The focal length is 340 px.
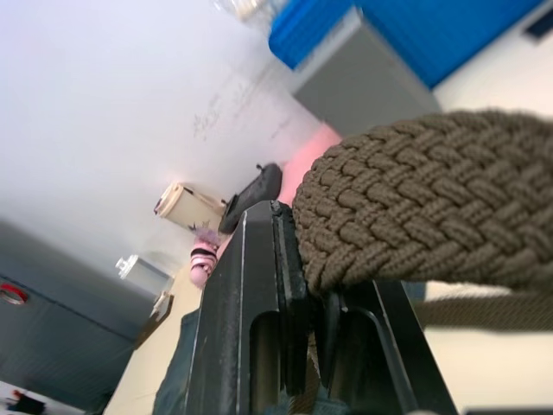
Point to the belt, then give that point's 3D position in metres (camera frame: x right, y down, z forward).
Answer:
(414, 226), at (0.023, 0.004, 0.055)

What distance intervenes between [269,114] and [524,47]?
1.367 ft

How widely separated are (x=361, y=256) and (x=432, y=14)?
1.610ft

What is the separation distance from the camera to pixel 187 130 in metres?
0.730

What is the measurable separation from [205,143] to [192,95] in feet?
0.357

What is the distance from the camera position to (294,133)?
0.691 metres

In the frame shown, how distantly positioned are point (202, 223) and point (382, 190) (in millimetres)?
782

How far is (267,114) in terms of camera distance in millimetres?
675

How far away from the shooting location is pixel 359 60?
1.293ft

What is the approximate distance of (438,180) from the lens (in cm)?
5.6

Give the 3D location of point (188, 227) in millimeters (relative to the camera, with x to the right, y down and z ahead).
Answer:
(-209, 61, 816)

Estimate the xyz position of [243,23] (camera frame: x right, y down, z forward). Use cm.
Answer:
(-5.4, -30.3, 56.8)

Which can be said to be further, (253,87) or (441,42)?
(253,87)

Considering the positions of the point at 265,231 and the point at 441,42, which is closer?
the point at 265,231

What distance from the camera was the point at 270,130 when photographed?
2.285ft

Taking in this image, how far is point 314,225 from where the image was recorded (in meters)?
0.065

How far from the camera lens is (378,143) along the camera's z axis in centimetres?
6.3

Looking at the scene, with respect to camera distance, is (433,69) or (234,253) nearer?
(234,253)
